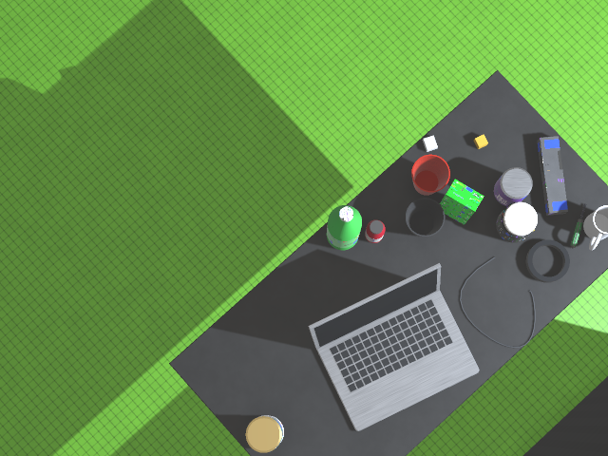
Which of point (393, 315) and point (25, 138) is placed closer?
point (393, 315)

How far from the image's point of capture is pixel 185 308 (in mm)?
3859

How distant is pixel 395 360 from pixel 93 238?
129.9 cm

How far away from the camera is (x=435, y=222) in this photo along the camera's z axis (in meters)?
2.990

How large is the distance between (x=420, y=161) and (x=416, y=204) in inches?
4.00

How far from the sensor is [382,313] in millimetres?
2925

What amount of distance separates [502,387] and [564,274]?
0.930 metres

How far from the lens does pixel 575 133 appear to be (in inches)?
155.01

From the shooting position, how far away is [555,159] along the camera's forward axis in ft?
9.833

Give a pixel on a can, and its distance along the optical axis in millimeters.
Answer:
(264, 434), 2612 millimeters

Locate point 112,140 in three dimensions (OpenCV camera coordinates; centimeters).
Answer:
(-59.0, -27.1, 393.7)

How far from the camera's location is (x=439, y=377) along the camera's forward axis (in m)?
2.944

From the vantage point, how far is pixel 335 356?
2951 mm

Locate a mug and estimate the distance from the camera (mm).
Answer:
(597, 226), 3004 mm

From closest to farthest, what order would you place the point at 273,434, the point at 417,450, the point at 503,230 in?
1. the point at 273,434
2. the point at 503,230
3. the point at 417,450

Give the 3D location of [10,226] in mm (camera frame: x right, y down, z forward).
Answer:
(-894, -4, 3897)

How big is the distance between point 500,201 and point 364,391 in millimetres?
547

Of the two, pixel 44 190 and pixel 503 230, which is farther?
pixel 44 190

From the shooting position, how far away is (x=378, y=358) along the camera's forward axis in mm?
2950
